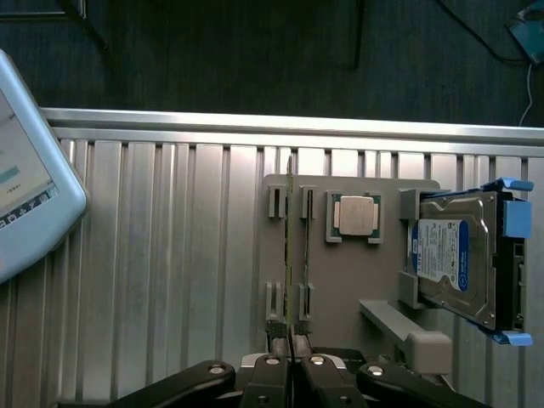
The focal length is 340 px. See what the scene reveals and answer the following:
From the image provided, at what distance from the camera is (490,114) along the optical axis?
51.20 inches

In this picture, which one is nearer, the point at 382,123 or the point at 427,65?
the point at 382,123

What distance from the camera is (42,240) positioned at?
1.119ft

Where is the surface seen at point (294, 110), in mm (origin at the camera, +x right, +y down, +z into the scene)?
(87, -365, 1260)

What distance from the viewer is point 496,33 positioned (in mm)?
1330

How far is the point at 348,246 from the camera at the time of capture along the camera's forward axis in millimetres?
383

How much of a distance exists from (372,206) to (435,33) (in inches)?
50.45

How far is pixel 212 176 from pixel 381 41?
1198 mm

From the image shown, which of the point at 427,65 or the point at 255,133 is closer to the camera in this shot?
the point at 255,133

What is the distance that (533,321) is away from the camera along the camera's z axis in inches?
15.65

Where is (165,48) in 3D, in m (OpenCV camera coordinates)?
(-0.401, -0.606, 1.258)

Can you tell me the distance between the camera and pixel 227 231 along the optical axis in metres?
0.390

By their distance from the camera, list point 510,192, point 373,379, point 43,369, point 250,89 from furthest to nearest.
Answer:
point 250,89 > point 43,369 > point 510,192 > point 373,379

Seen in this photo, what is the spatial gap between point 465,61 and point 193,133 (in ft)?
4.428

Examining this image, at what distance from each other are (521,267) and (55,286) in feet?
1.495

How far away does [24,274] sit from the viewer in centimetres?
38.0

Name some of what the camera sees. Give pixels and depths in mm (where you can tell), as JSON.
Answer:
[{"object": "grey parts fixture", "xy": [340, 281], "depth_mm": 382}, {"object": "blue-labelled hard drive", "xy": [455, 259], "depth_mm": 284}, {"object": "ram", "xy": [289, 256]}, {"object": "loose processor", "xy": [357, 215], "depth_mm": 372}]

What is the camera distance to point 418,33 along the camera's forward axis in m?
1.306
